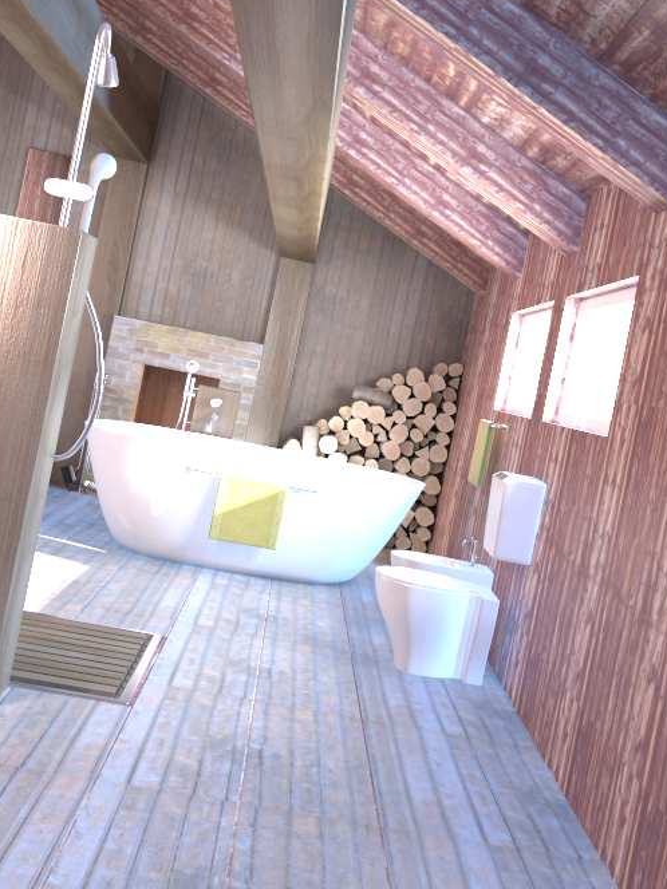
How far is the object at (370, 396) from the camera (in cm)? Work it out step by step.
Opposite edges: (352, 390), (395, 405)
True size ≈ 33.1 cm
Size in the image = sqrt((395 - 352)^2 + (405 - 390)^2) = 46 px
Focal length ≈ 1190 px
Depth = focal length * true size / size in the image = 1190 * 33.1 / 46 = 856.3 cm
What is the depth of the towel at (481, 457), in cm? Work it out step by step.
Opposite edges: (488, 420), (474, 486)
True size ≈ 37.2 cm
Size in the image = sqrt((488 - 474)^2 + (486 - 420)^2) = 67 px
Depth = focal length * true size / size in the image = 1190 * 37.2 / 67 = 660.7 cm
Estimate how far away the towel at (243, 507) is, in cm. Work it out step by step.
Opposite edges: (214, 505), (281, 519)
True size ≈ 36.7 cm
Size in the image = sqrt((281 - 214)^2 + (519 - 505)^2) = 68 px
Depth = focal length * true size / size in the image = 1190 * 36.7 / 68 = 642.2 cm
